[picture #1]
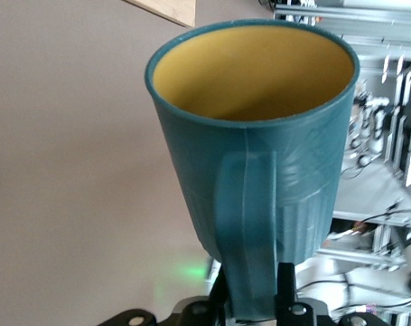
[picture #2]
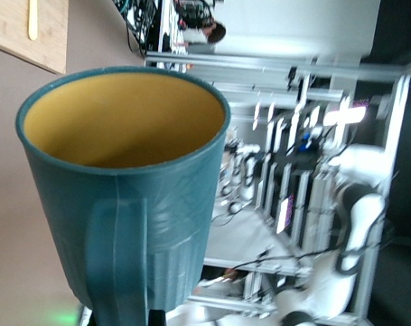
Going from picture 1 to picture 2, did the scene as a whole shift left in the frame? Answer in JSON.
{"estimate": "yes"}
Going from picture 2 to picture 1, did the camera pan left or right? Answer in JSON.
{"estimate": "left"}
